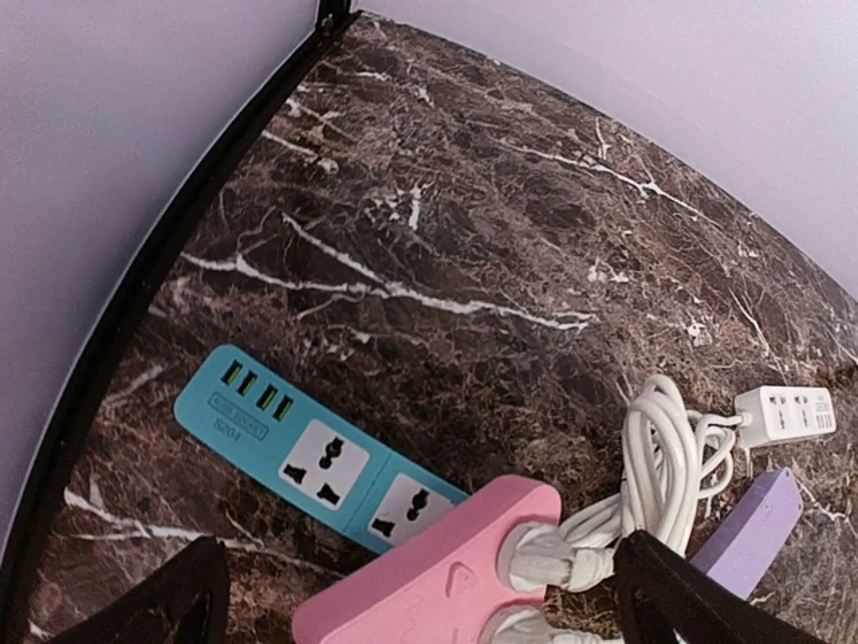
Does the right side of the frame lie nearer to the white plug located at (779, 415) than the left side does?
yes
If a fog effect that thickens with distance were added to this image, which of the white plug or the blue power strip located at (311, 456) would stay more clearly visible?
the blue power strip
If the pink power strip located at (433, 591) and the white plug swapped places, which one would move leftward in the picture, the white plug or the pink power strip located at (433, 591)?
the white plug
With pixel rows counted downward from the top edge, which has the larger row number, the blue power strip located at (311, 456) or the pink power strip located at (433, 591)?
the pink power strip
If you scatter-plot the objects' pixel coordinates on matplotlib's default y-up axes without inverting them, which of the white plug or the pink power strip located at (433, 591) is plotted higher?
the pink power strip
